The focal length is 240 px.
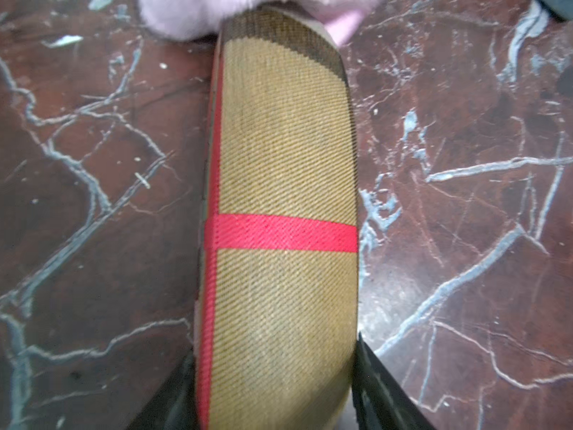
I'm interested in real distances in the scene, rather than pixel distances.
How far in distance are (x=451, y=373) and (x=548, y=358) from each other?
0.185ft

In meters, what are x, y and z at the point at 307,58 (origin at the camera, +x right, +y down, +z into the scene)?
(0.008, -0.056, 0.093)

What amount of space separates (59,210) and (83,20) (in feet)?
0.309

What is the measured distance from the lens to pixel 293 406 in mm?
71

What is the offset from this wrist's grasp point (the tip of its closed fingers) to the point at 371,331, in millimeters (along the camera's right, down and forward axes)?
(43, 1, 19)

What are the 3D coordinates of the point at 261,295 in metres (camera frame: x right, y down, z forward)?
(-0.007, 0.022, 0.070)

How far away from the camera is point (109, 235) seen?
10.3cm

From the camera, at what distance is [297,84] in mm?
87

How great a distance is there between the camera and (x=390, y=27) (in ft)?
0.506

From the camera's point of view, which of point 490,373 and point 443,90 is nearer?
point 490,373

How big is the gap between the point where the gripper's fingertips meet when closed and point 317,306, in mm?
32

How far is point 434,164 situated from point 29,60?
21.4cm

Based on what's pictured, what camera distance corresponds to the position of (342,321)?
0.083 metres

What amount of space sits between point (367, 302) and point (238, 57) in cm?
11.1

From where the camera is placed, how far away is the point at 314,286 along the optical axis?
77 millimetres

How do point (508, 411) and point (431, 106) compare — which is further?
point (431, 106)

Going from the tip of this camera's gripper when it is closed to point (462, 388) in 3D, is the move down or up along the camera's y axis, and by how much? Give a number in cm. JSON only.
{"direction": "down", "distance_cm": 2.6}

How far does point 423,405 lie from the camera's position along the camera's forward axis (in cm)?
11.2

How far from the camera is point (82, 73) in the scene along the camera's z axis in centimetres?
11.4

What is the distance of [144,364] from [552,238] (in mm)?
219

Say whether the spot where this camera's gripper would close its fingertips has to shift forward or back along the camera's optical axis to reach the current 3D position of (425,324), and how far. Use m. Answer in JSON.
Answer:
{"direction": "forward", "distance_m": 0.024}

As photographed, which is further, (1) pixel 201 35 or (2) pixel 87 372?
(1) pixel 201 35

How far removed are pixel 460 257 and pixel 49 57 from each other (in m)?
0.228

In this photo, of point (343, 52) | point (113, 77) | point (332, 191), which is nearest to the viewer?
point (332, 191)

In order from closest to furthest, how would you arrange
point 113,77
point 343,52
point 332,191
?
point 332,191 < point 113,77 < point 343,52

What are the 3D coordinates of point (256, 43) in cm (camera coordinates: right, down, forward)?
(-1.1, -5.9, 8.8)

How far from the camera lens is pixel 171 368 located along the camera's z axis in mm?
97
